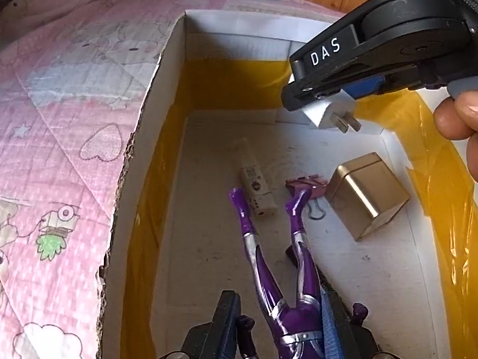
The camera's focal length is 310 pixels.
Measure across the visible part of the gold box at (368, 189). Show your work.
Physical size ≈ 5.8 cm
Opposite edges: (336, 213), (393, 172)
Size in the image = √((393 − 336)² + (213 − 172)²) = 70 px
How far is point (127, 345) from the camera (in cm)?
11.8
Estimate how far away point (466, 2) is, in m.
0.070
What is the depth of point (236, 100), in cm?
28.3
